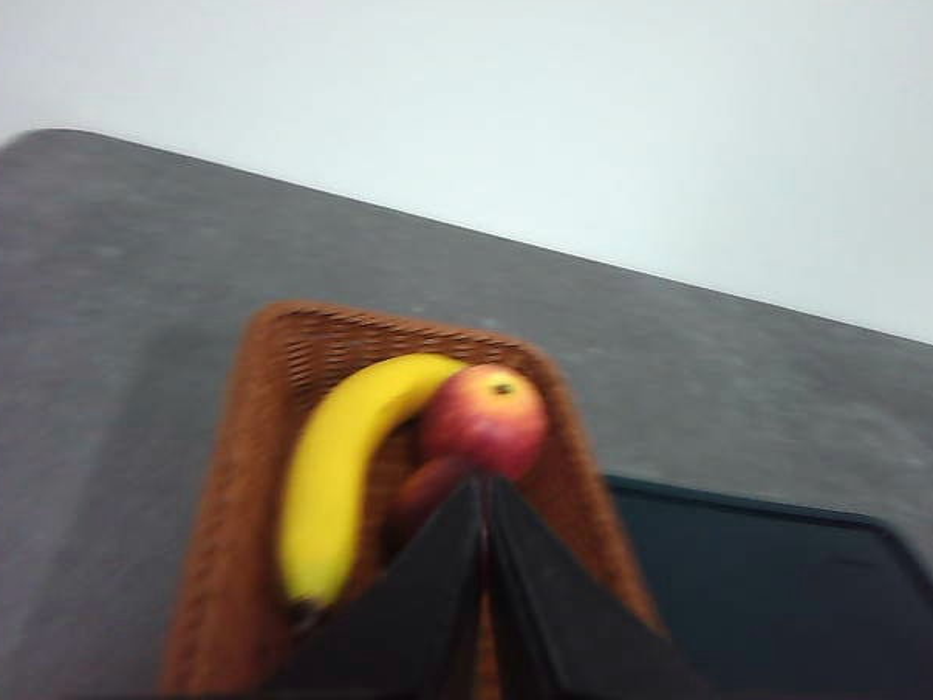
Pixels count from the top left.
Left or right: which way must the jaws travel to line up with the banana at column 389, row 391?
Left
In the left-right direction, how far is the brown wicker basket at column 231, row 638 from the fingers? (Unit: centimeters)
9.5 cm to the left
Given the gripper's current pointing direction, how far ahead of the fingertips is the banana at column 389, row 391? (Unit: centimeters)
25.5 cm
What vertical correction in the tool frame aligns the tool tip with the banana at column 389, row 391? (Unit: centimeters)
10.1 cm down
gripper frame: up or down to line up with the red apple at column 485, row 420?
Down
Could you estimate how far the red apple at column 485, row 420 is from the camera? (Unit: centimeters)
37.2 cm
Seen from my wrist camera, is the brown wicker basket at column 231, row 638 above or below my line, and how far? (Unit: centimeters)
12.7 cm down
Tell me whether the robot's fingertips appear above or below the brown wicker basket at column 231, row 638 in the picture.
Above
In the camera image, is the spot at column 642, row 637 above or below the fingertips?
Below
